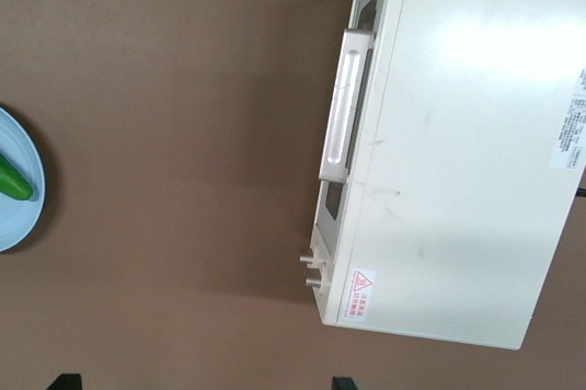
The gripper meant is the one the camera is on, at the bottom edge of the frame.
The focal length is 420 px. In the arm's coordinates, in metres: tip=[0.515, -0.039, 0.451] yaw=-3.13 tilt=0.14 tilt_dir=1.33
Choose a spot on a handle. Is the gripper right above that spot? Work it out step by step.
Handle: pixel (357, 42)
Going straight down, the gripper lands at: (246, 186)
Error right in the image ≈ 0.105 m
Error up in the image ≈ 0.154 m
Image right, in the arm's axes = (cos(yaw), sin(yaw)) = (cos(-3.13), sin(-3.13)) = (-1.000, -0.012)
Image up, in the arm's axes = (-sin(yaw), cos(yaw)) = (0.012, -1.000)
Move = error right × image right + error up × image up = 0.105 × (-1.000, -0.012) + 0.154 × (0.012, -1.000) = (-0.103, -0.155) m
Target = tip + move = (0.515, -0.039) + (-0.103, -0.155) = (0.412, -0.194) m
Distance to move = √((-0.103)² + (-0.155)²) = 0.186 m
Lined up (within 0.02 m)? 0.186 ≥ 0.02, so no
